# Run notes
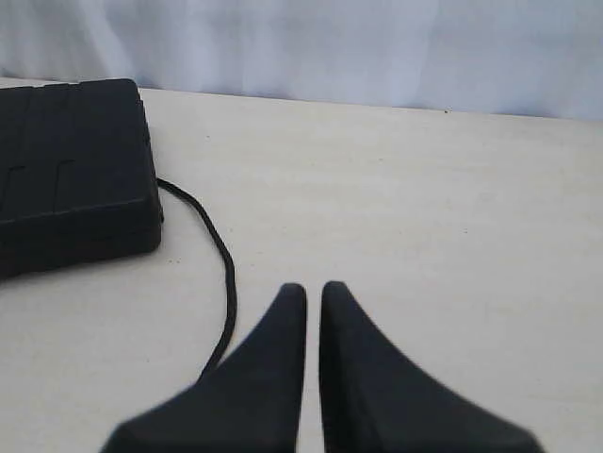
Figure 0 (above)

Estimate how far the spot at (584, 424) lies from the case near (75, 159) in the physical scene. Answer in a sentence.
From the case near (75, 159) to the spot at (584, 424) it is 43.2 cm.
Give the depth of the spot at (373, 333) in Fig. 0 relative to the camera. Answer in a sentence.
The spot at (373, 333) in Fig. 0 sits 8.9 cm from the camera.
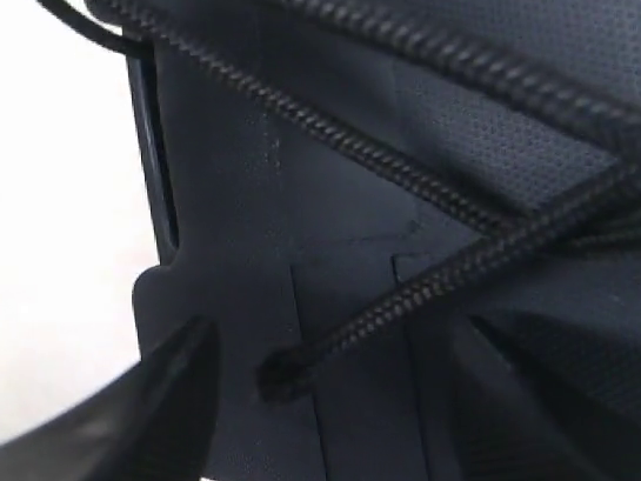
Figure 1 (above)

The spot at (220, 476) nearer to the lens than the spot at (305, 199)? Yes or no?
no
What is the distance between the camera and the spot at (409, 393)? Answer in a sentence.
The spot at (409, 393) is at a depth of 16.0 cm.
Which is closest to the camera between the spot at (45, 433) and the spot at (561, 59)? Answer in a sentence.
When the spot at (45, 433) and the spot at (561, 59) are compared by distance to the camera, the closer is the spot at (45, 433).
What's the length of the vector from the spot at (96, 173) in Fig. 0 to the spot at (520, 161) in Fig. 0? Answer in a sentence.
A straight line from the spot at (96, 173) in Fig. 0 to the spot at (520, 161) in Fig. 0 would be 48.0 cm long.
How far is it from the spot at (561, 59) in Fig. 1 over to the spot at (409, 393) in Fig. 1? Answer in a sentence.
The 3D distance between the spot at (561, 59) in Fig. 1 and the spot at (409, 393) in Fig. 1 comes to 9.2 cm.
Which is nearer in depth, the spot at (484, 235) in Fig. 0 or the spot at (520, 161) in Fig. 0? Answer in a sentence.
Looking at the spot at (484, 235) in Fig. 0 and the spot at (520, 161) in Fig. 0, what sits nearer the lens is the spot at (484, 235) in Fig. 0.
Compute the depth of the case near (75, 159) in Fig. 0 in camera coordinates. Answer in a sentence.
The camera sees the case near (75, 159) in Fig. 0 at a depth of 40.8 cm.
